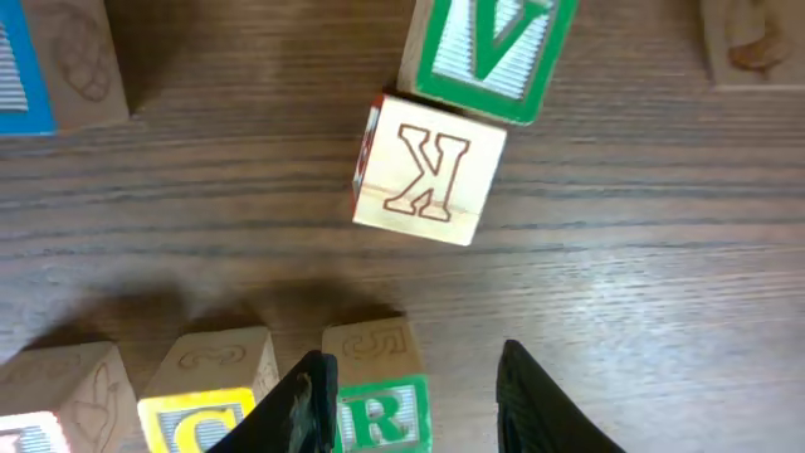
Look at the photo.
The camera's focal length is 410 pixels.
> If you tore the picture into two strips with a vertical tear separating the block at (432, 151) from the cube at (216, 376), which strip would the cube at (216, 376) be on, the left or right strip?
left
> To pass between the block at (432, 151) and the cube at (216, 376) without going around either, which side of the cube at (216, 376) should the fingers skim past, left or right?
right
